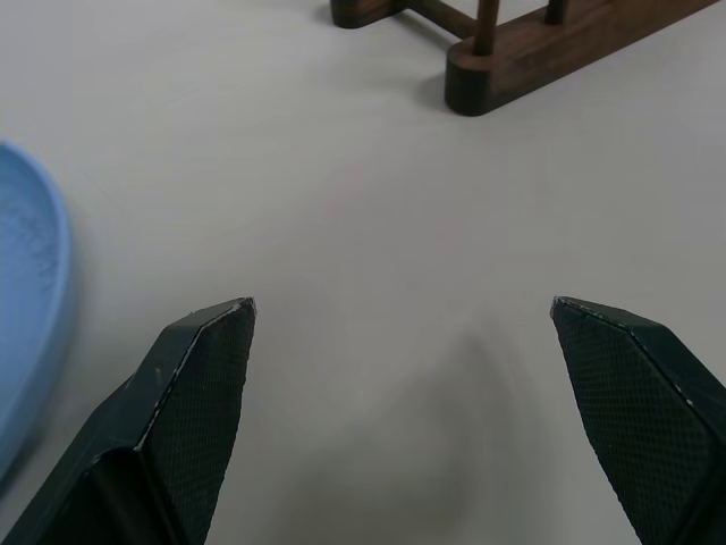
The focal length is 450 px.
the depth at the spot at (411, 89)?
I'd estimate 188 mm.

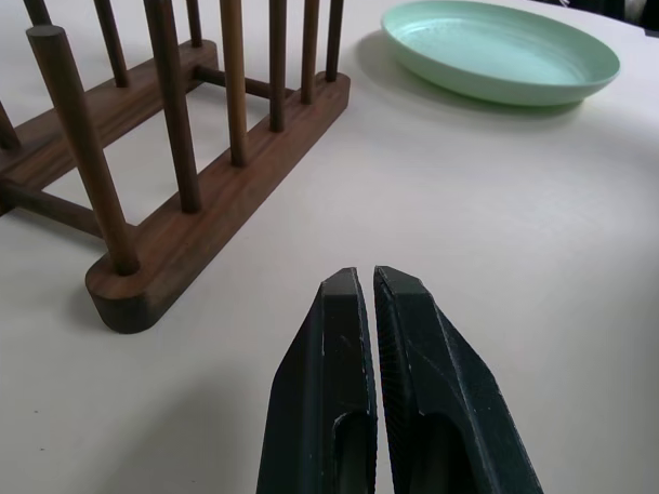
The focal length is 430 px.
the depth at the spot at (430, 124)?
I'd estimate 278 mm.

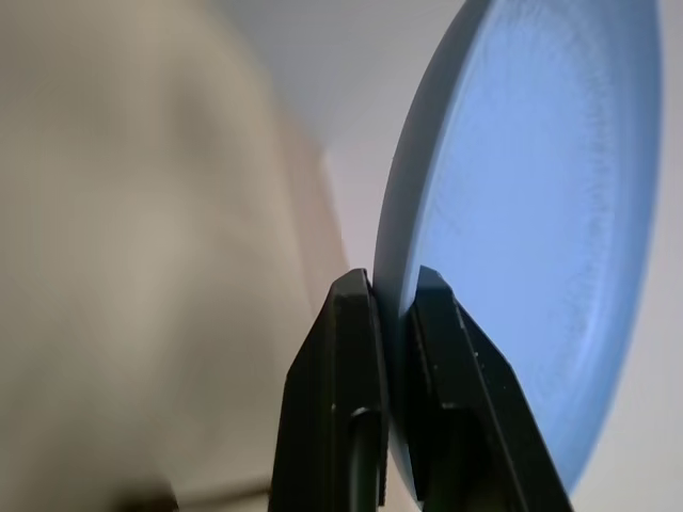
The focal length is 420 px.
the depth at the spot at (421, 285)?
I'd estimate 79 mm.

